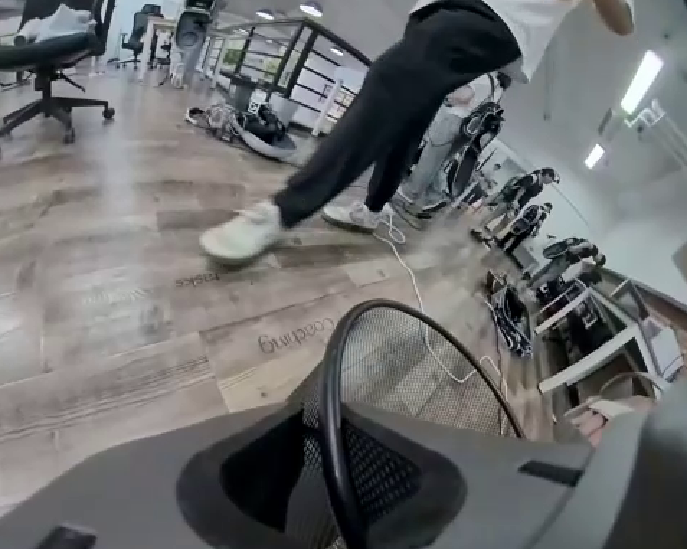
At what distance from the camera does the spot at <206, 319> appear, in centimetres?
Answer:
38.0 centimetres
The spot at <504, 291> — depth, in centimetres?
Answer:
138.0 centimetres
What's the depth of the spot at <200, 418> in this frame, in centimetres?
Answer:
26.0 centimetres
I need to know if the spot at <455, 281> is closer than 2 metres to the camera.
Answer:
yes
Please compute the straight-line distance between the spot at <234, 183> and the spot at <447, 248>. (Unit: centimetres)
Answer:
157.3 centimetres
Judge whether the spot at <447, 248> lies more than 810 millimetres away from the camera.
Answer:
yes
